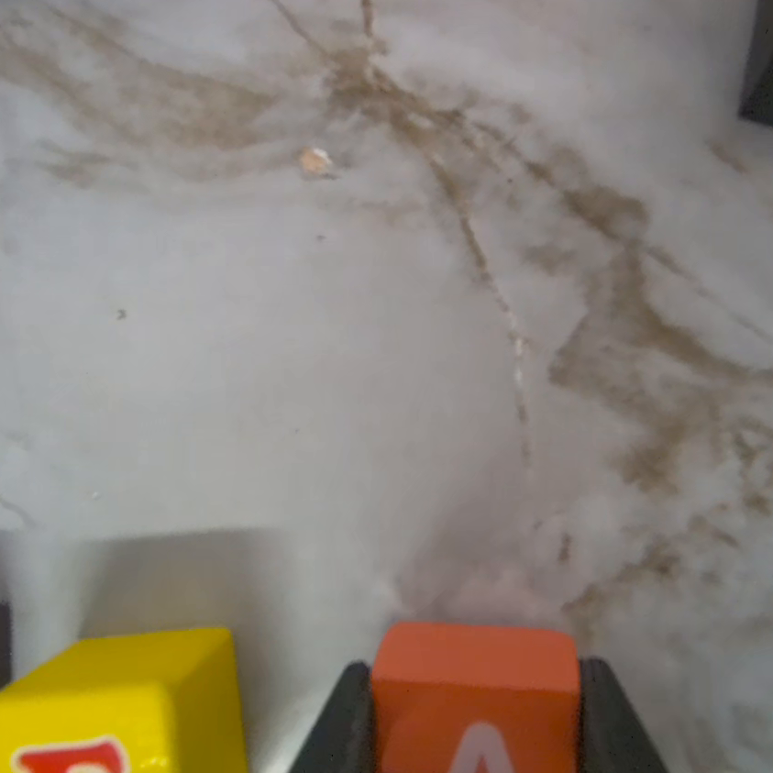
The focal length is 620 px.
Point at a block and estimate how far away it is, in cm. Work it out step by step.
Pixel: (474, 688)
Opposite edges: (376, 756), (575, 763)
Apparent size = √((575 − 376)² + (763 − 756)²) = 199 px
Actual size ≈ 2.6 cm
Depth = focal length × actual size / apparent size = 620 × 2.6 / 199 = 8.1 cm
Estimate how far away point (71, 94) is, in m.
0.108
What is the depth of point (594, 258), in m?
0.101
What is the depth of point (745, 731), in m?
0.098
